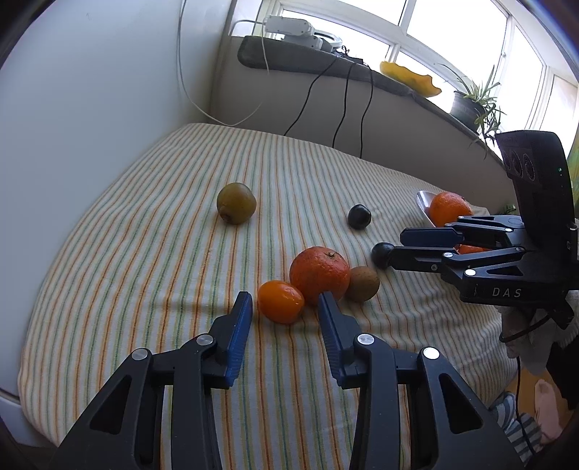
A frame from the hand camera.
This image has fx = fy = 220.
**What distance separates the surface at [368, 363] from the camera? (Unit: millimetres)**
62

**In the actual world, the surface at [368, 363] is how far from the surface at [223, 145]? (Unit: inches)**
12.3

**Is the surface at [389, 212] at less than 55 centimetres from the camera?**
yes

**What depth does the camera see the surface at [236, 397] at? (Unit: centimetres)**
8.9

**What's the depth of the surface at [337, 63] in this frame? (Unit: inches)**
14.7

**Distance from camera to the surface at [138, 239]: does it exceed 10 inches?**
no

